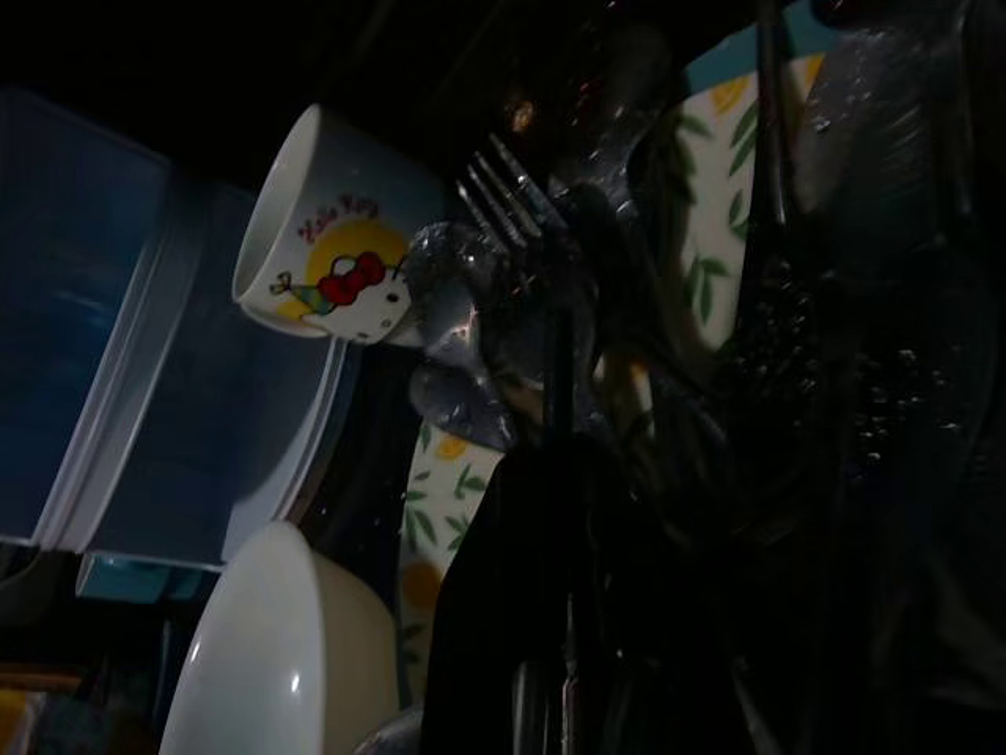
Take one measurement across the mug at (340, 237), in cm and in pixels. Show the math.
True span ≈ 8.2 cm
Edge pixels: (319, 335), (363, 132)
Apparent span = √((363 - 319)² + (335 - 132)²) = 208 px
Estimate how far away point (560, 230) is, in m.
0.145
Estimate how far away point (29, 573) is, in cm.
47.0
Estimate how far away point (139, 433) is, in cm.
29.8
